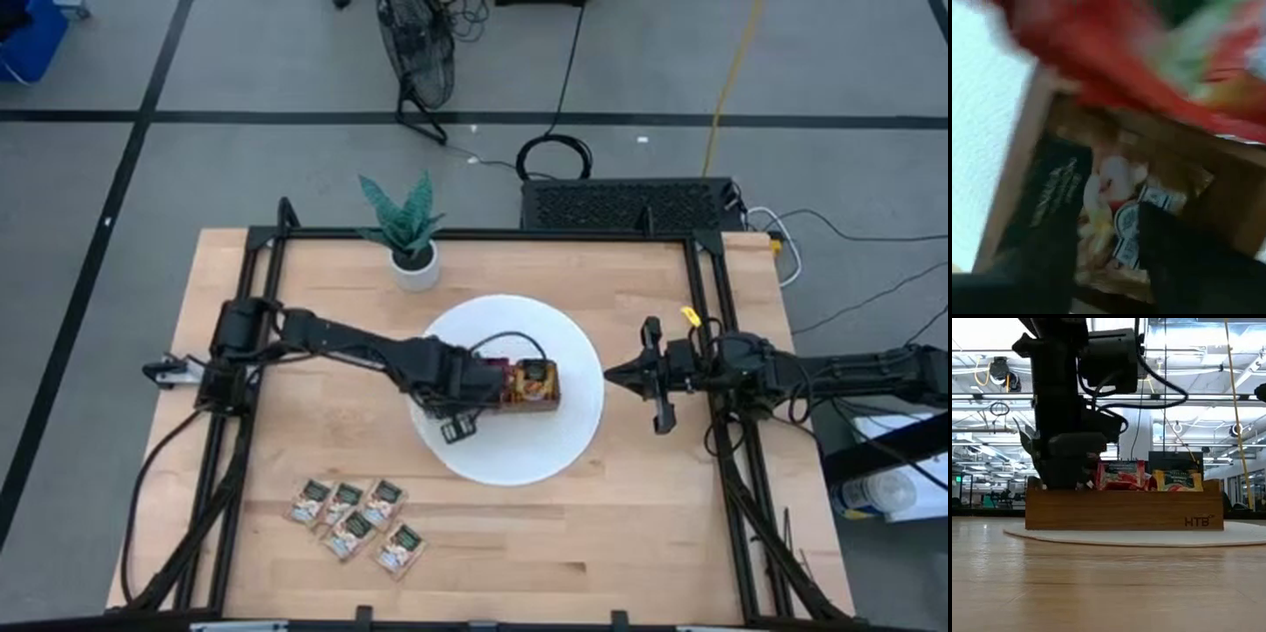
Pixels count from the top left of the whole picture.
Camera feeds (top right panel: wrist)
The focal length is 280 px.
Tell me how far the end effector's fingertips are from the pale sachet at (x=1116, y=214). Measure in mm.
15 millimetres

